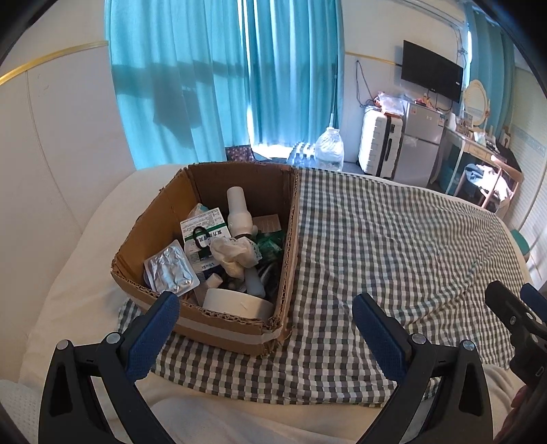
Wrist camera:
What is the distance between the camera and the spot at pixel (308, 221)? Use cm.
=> Depth: 46.7 centimeters.
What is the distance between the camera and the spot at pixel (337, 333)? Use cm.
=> Depth: 28.4 centimeters.
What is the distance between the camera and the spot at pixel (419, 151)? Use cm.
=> Depth: 136.6 centimeters.
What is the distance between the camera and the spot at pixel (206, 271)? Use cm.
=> Depth: 30.4 centimeters.
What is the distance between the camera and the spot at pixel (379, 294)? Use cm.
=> Depth: 32.4 centimeters.
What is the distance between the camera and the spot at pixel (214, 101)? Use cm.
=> Depth: 117.1 centimeters.
